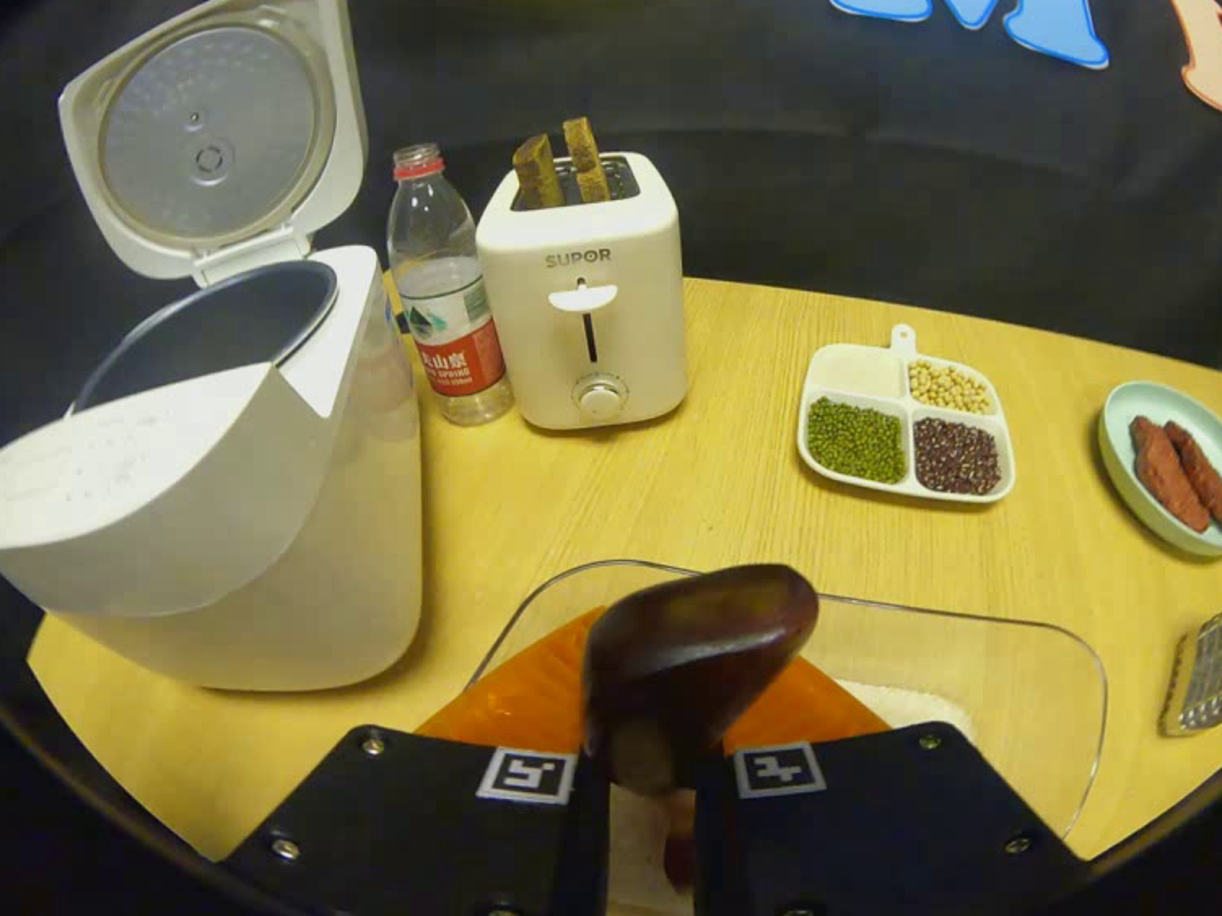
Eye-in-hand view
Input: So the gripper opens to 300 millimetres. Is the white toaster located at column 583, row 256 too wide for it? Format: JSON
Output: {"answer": false}
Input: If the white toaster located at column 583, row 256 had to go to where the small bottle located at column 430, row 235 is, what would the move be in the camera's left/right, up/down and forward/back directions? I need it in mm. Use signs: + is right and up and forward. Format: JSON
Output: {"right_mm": -96, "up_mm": 25, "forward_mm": 12}
